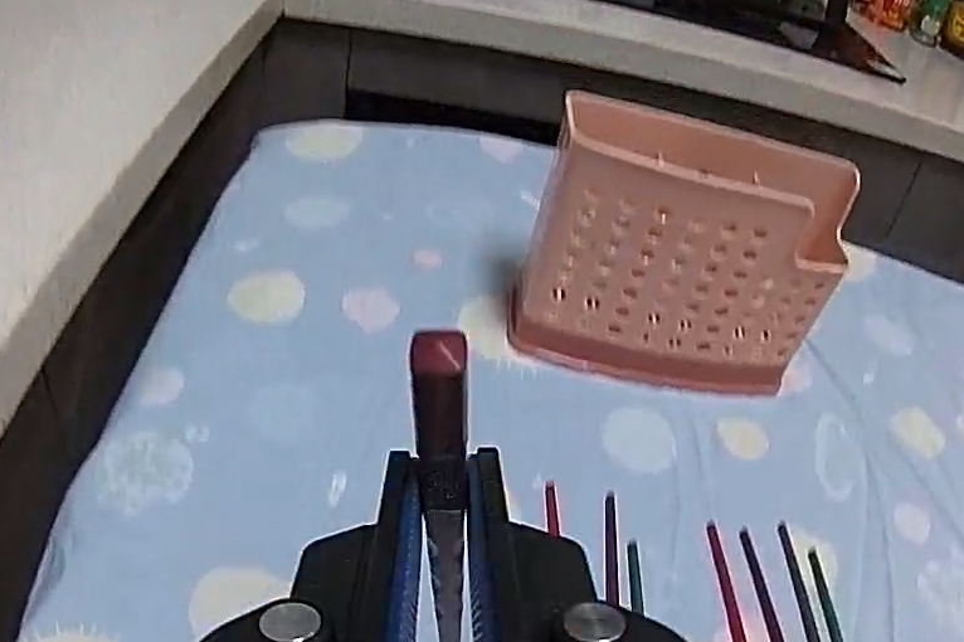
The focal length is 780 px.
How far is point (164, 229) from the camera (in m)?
0.528
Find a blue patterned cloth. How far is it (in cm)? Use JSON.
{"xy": [913, 451], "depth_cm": 44.5}
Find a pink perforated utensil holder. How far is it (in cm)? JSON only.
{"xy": [689, 257], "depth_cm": 40.5}
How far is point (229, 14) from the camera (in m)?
0.661
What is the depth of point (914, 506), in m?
0.406
